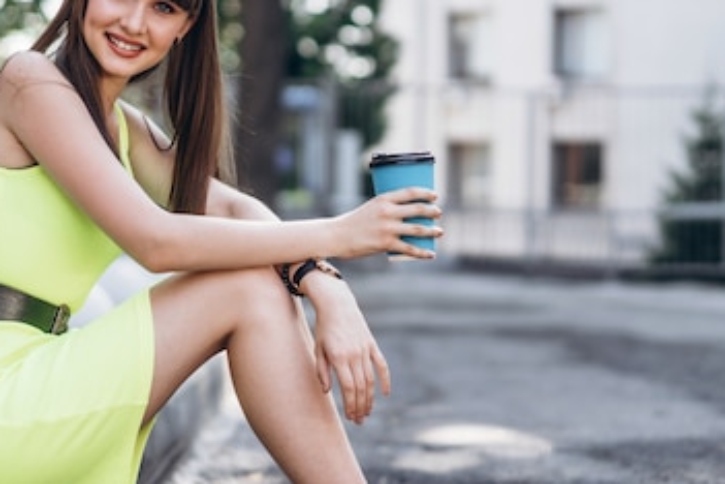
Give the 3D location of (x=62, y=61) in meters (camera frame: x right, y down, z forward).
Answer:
(-0.64, -0.38, 3.27)

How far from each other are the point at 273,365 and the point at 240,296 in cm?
15

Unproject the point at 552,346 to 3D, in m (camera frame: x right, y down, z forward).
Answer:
(1.24, 0.68, 10.18)

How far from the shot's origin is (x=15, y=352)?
308 cm

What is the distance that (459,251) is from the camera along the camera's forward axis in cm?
2270

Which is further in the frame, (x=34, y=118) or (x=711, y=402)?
(x=711, y=402)

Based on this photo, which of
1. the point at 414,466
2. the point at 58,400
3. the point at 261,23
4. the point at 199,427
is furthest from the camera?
the point at 261,23

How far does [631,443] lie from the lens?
5.93 metres

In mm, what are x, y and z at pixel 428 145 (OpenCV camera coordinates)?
(1061, -1543, 24872)

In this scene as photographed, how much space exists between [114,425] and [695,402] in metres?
4.61

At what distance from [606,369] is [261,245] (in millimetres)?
5863

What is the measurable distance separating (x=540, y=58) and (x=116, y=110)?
90.9ft

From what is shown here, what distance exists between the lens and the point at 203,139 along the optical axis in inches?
138

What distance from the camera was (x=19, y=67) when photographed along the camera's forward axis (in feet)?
10.4

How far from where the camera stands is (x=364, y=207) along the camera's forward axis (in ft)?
10.1

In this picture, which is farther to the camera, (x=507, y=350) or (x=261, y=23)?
(x=261, y=23)

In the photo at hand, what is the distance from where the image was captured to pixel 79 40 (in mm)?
3274

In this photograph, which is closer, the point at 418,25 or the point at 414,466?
the point at 414,466

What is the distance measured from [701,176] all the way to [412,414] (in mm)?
13472

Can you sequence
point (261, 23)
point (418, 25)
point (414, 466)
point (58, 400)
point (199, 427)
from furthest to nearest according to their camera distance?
point (418, 25), point (261, 23), point (199, 427), point (414, 466), point (58, 400)

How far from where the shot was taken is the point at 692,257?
63.7 ft

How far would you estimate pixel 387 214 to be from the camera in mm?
3020

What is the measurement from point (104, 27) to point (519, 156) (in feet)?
89.6
